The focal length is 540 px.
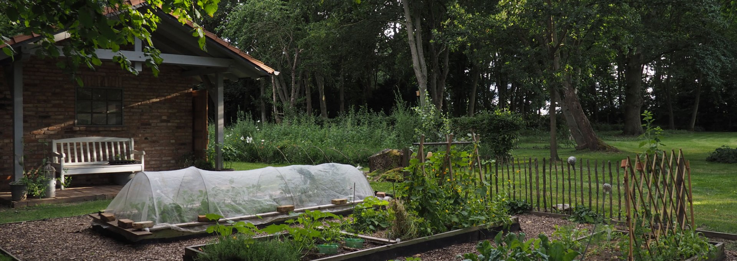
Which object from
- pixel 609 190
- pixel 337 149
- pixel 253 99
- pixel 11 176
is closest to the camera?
pixel 609 190

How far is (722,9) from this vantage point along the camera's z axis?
20.1 metres

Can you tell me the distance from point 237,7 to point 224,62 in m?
19.4

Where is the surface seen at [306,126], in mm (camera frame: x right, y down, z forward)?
(-2309, -158, 20188)

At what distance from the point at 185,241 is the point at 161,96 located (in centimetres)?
706

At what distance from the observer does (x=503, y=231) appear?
701 cm

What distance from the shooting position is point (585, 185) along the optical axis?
11984 mm

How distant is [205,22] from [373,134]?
80.9ft

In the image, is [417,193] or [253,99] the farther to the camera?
[253,99]

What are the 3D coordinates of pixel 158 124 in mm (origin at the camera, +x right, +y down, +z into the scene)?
(-4968, -145, 12734)

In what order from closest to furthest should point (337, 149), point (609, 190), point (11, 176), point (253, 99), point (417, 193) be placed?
point (609, 190)
point (417, 193)
point (11, 176)
point (337, 149)
point (253, 99)

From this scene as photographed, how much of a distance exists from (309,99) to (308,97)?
0.24 metres

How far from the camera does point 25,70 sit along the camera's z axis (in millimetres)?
10859

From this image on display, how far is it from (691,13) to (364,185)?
1596 centimetres

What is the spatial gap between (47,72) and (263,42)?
18969 millimetres

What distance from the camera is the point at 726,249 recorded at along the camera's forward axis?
610 centimetres

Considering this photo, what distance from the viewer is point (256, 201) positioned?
7.48m

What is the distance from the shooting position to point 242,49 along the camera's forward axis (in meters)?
29.7

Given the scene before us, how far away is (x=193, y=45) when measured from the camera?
1202cm

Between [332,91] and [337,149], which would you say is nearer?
[337,149]

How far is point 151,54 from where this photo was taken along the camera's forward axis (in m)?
6.02

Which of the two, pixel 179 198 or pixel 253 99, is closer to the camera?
pixel 179 198

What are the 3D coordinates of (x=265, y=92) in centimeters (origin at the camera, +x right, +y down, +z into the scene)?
(-721, -266, 3769)
